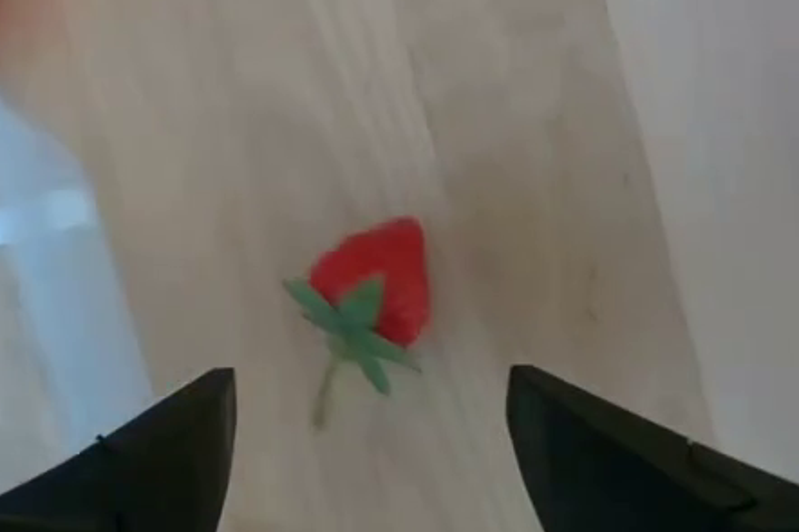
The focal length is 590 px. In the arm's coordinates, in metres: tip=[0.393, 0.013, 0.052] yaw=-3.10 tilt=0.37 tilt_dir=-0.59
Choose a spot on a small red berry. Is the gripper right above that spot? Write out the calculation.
Small red berry: pixel (378, 288)
Where the gripper would land: (403, 345)
Offset right in the picture ≈ -0.005 m
Offset up in the picture ≈ 0.014 m
Picture right, in the arm's axes = (cos(yaw), sin(yaw)) = (cos(-3.10), sin(-3.10)) = (-0.999, -0.042)
Picture up, in the arm's axes = (-sin(yaw), cos(yaw)) = (0.042, -0.999)
Move = offset right × picture right + offset up × picture up = -0.005 × (-0.999, -0.042) + 0.014 × (0.042, -0.999) = (0.006, -0.014) m
Target = tip + move = (0.393, 0.013) + (0.006, -0.014) = (0.399, -0.001) m
Distance to move = √(0.006² + (-0.014)²) = 0.015 m
Lined up (within 0.02 m)? 0.015 < 0.02, so yes
